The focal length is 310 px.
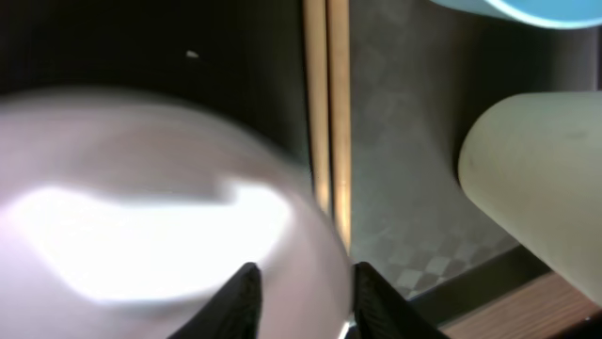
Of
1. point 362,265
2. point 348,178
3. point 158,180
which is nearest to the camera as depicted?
point 362,265

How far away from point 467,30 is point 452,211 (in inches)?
3.36

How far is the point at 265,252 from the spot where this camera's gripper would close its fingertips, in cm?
3.7

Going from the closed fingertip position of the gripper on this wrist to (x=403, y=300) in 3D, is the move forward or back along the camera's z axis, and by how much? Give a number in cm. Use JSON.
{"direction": "back", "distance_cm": 2.8}

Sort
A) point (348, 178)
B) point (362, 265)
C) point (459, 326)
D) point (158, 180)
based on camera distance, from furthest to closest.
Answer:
point (459, 326) > point (348, 178) > point (158, 180) > point (362, 265)

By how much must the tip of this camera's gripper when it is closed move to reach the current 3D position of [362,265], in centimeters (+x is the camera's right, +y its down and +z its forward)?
(1.8, -0.6, -0.7)

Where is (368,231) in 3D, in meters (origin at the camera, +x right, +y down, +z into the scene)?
(0.032, 0.030, 0.149)

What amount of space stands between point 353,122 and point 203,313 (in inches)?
3.63

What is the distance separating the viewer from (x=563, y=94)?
0.119 m

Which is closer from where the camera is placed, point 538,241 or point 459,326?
point 538,241

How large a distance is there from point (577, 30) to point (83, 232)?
22.4 centimetres

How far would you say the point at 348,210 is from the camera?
0.140 meters

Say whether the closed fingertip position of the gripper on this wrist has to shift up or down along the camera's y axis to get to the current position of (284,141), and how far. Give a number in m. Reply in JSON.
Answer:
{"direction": "up", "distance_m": 0.045}

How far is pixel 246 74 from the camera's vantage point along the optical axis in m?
0.113

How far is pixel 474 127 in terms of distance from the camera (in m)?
0.140

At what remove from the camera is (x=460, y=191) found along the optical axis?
0.153m

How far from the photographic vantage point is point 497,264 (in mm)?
176

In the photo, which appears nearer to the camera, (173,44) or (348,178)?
(173,44)

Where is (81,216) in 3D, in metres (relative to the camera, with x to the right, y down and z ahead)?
(-0.081, 0.017, 0.110)

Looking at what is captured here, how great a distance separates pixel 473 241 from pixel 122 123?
0.579 ft

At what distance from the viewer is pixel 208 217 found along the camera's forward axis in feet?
0.391

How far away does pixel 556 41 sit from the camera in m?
0.137

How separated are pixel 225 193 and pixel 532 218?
111mm

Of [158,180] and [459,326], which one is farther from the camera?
[459,326]

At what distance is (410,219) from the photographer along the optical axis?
152mm

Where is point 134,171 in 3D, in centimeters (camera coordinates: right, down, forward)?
(-6.0, 0.1, 10.8)

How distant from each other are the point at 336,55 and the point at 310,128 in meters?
0.029
